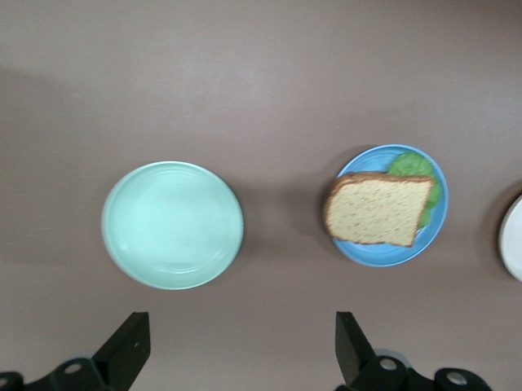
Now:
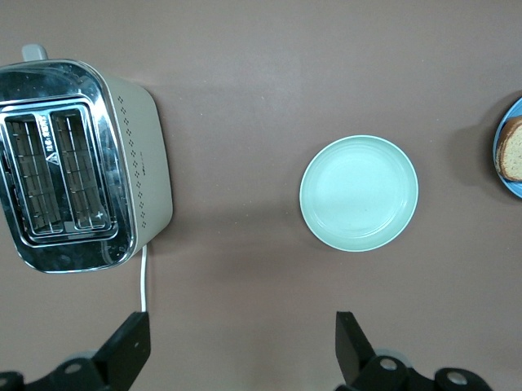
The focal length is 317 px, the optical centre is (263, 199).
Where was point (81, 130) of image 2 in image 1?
out of view
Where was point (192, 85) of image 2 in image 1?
out of view
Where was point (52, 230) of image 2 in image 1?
out of view
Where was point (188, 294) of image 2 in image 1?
out of view
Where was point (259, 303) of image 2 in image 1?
[56, 329]
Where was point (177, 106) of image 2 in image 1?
out of view
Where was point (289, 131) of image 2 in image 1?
[106, 141]
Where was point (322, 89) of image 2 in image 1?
[150, 100]
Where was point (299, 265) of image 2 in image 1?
[107, 293]
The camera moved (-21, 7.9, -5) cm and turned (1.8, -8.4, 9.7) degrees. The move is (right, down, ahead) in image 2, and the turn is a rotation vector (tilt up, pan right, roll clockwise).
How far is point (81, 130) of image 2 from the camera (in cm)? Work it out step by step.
Match in image 1: out of view, so can't triangulate
Depth by eye ≈ 39.3 cm
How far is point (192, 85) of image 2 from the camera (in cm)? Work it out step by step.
Match in image 1: out of view, so can't triangulate
Depth by eye ≈ 51.9 cm
